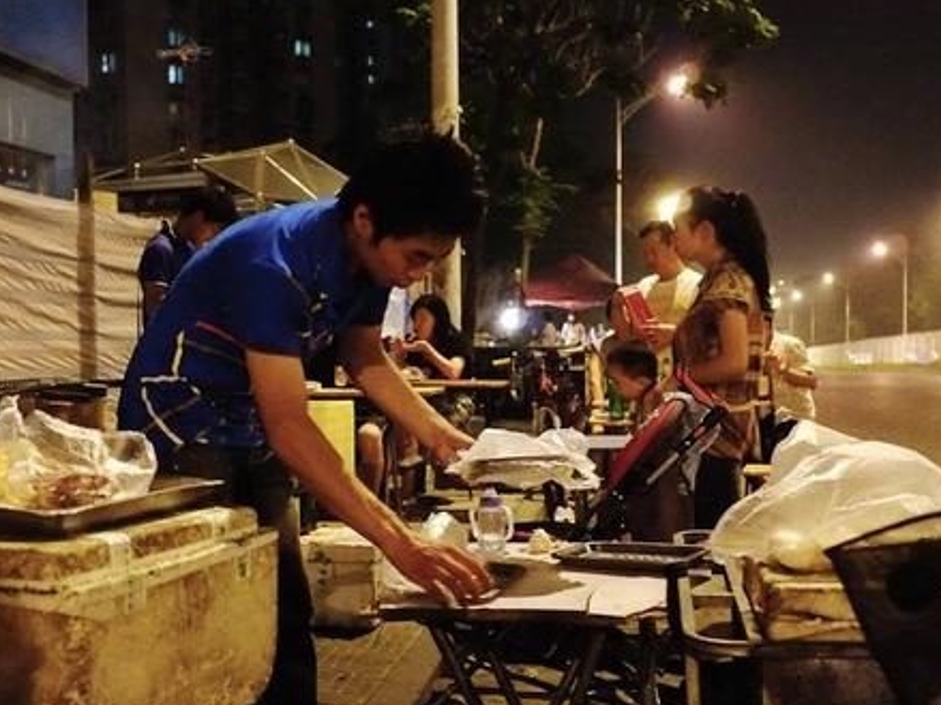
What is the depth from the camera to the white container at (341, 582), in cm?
338.7
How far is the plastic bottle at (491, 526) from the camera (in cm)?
370.9
